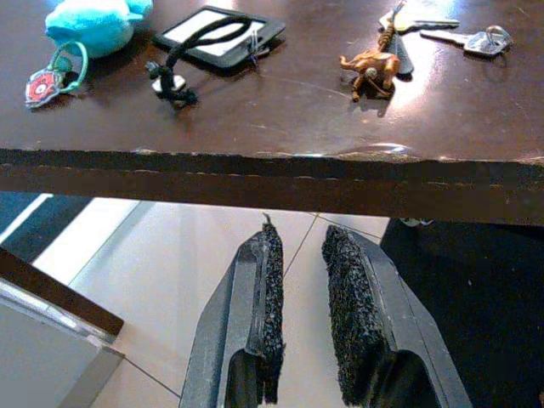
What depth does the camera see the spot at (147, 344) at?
86.3 cm.
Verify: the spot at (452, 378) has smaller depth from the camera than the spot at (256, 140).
Yes.
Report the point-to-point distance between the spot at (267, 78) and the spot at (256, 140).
5.7 cm.
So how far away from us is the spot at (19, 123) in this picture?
24.3 cm.
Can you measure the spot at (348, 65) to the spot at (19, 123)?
23.5 cm.
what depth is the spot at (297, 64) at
22.6 cm.
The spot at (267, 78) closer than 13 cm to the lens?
No.
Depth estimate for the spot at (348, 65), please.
20.7 cm.
